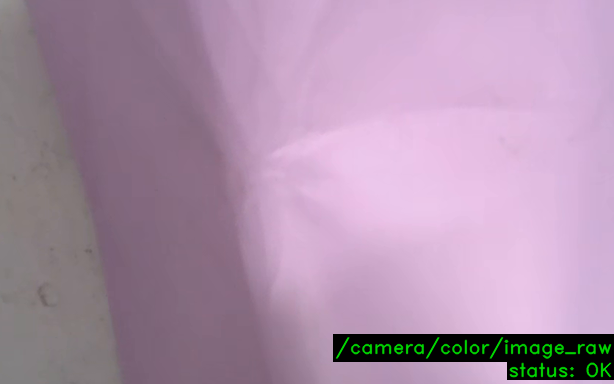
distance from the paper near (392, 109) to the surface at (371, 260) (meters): 0.02
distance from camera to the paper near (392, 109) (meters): 0.07
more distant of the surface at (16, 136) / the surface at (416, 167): surface at (16, 136)
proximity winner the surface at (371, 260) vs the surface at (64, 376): surface at (371, 260)
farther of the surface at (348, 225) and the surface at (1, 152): surface at (1, 152)
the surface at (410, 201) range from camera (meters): 0.07
